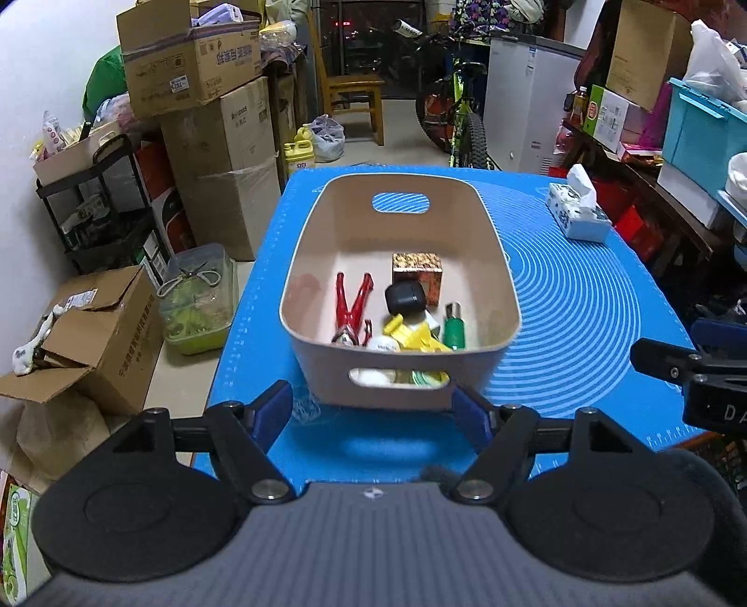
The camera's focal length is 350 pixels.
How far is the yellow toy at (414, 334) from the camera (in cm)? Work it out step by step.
Actual size: about 5.8 cm
Endpoints: (384, 326), (440, 342)
Apparent size = sqrt((440 - 384)^2 + (342 - 326)^2) = 58 px
Depth = focal length * actual size / apparent size = 350 * 5.8 / 58 = 35.0 cm
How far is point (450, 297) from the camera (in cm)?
43.6
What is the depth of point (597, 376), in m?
0.345
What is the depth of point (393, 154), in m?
1.902
